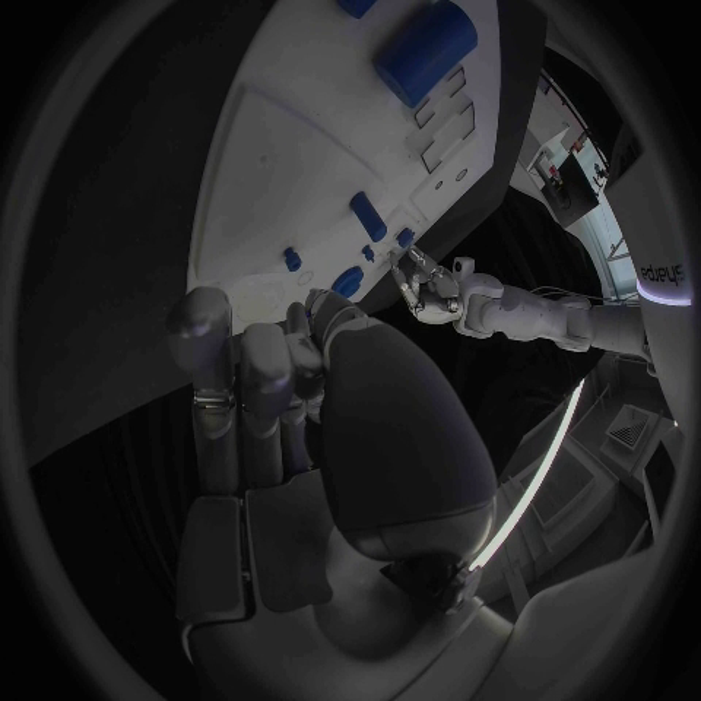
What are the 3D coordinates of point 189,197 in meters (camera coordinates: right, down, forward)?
(-0.094, -0.072, 0.080)

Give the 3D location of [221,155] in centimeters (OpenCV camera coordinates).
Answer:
(-6.2, -7.7, 6.7)

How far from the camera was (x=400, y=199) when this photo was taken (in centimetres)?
20.5

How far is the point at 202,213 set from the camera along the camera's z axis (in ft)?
0.29

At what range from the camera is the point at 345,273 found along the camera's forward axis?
0.28 meters

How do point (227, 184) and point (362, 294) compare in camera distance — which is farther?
point (362, 294)

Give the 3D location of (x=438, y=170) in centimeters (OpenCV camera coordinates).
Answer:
(11.2, -17.1, 17.9)

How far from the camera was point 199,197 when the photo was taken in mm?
84

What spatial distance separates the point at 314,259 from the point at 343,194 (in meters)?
0.07

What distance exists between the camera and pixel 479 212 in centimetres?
42.5

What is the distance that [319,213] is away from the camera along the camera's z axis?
0.14 meters

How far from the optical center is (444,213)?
32.0 centimetres

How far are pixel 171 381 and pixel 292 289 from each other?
193mm

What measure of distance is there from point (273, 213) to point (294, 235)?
0.03 m

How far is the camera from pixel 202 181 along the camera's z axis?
0.258 feet

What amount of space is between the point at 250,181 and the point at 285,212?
0.04 m

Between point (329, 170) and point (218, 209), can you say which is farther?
point (329, 170)

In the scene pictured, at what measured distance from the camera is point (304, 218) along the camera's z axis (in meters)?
0.14

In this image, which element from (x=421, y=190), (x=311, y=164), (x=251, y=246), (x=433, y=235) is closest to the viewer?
(x=311, y=164)

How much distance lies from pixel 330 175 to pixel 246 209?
0.06 m

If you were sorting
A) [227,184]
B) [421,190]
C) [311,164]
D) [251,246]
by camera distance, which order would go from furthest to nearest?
[421,190]
[251,246]
[311,164]
[227,184]

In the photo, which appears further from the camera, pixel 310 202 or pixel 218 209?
pixel 310 202

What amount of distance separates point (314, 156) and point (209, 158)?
6.2 centimetres
